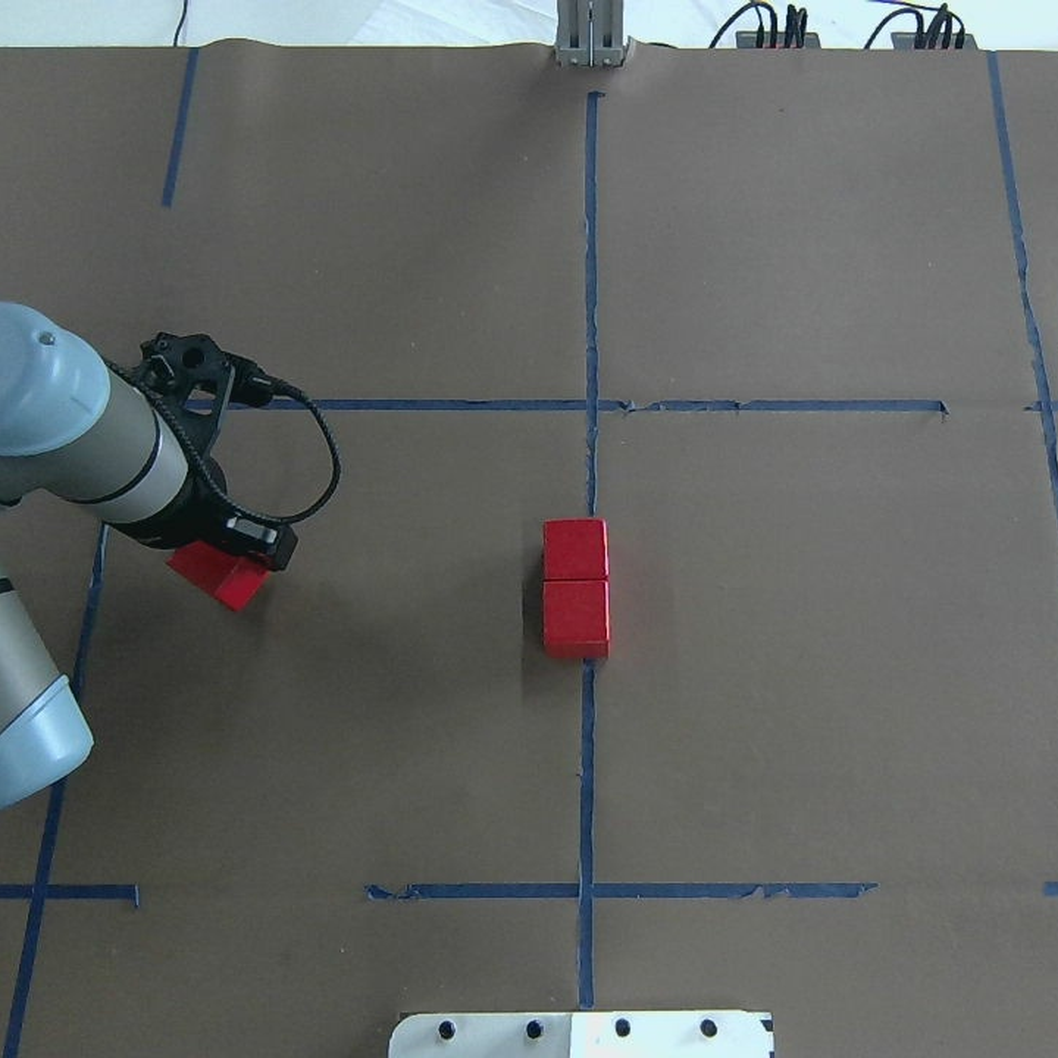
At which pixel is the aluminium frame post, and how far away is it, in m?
(587, 33), 0.992 m
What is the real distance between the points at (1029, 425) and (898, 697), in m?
0.275
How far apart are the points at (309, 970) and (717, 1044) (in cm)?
29.3
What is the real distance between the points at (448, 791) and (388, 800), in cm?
4.6
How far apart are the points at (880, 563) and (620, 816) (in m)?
0.296
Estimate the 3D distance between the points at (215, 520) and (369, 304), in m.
0.321
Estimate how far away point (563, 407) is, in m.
0.893
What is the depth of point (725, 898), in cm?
75.7
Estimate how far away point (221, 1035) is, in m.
0.716
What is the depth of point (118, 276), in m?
0.936
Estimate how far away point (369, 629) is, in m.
0.828
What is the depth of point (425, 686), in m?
0.810
